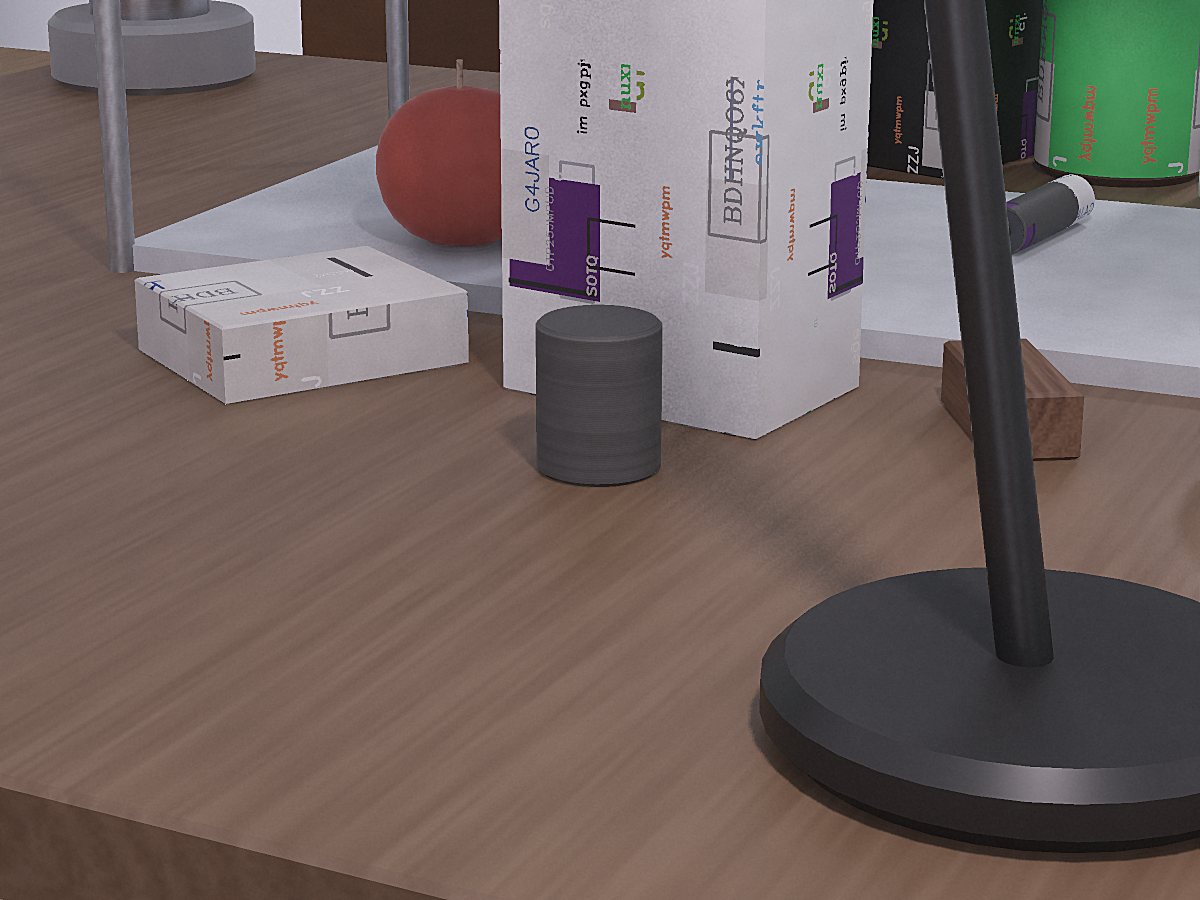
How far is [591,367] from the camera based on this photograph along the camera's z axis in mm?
659

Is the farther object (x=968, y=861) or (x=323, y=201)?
(x=323, y=201)

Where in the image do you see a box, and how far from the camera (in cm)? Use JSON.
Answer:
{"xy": [301, 323], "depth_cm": 74.6}

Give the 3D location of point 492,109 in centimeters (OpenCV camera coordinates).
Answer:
(-3.8, -12.1, 86.7)

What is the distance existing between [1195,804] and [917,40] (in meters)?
0.62

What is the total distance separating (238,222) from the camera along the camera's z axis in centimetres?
92.8

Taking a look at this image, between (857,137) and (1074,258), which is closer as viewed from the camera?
(857,137)

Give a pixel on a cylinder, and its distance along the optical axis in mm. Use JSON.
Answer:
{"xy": [598, 395], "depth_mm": 662}

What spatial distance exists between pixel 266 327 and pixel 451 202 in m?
0.14

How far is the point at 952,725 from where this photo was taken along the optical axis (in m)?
0.48

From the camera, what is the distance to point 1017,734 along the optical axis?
480 mm

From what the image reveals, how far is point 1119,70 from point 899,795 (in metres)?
0.61

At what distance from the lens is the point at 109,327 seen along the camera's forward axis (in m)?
0.82

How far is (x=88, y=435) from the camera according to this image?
71.4 centimetres

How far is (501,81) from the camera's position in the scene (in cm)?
72.6

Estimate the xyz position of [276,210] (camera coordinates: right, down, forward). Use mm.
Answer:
(-126, -93, 947)

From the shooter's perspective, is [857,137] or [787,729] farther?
[857,137]

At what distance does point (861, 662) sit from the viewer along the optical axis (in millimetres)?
513

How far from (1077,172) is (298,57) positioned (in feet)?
1.61
